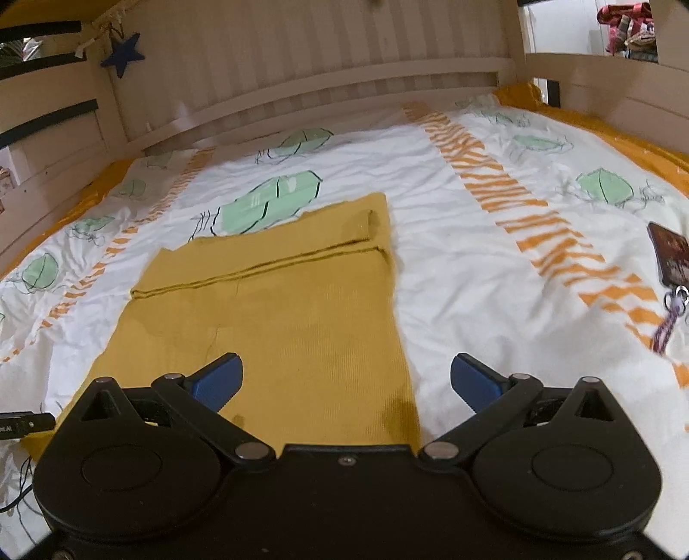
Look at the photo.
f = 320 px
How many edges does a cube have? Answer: A cube has 12 edges.
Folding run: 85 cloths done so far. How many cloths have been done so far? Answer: 85 cloths have been done so far.
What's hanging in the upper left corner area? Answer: A dark blue star
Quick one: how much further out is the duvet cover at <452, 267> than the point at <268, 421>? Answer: 10.8 centimetres
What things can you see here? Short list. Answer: Gripper fingers, yellow cloth, patterned bedding, bed frame, blue star, dark item with a cord
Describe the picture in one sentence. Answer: A gripper with two black fingers with blue pads hovers over a bed with a white leaf-patterned cover and a folded mustard-yellow cloth lying on it.
